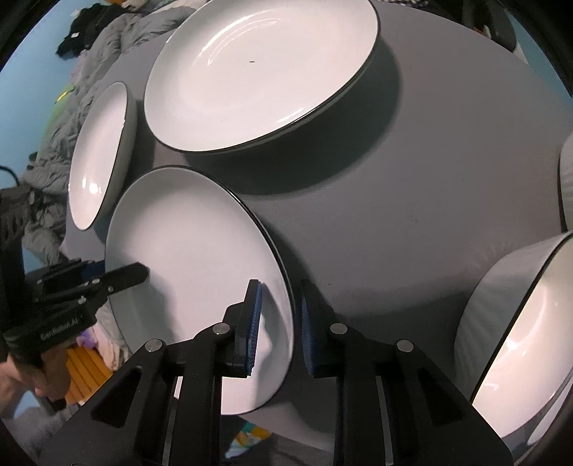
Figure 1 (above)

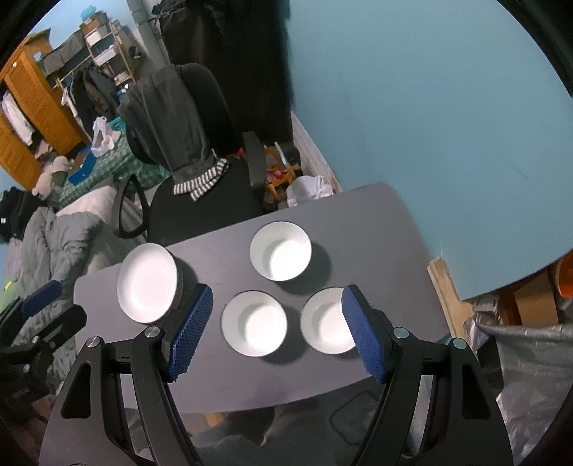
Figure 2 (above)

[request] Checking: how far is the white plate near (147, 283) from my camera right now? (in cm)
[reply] 41.9 cm.
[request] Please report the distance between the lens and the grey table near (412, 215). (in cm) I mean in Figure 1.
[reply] 9.9 cm.
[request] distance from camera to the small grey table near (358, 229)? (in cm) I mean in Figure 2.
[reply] 42.6 cm.
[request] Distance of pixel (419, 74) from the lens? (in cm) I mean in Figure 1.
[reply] 8.8 cm.
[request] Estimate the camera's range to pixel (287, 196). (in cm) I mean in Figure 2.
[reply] 90.7 cm.
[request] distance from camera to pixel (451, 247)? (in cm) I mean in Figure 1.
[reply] 9.1 cm.
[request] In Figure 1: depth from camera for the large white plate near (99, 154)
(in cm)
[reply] 19.9 cm.
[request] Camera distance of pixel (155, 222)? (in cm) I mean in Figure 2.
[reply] 76.2 cm.
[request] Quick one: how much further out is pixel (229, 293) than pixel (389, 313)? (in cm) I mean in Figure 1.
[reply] 2.4 cm.
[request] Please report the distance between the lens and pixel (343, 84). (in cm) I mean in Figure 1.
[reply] 7.8 cm.
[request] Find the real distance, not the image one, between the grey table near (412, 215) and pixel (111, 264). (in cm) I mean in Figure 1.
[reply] 22.3 cm.
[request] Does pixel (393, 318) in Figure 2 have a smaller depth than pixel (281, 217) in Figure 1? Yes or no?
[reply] No.
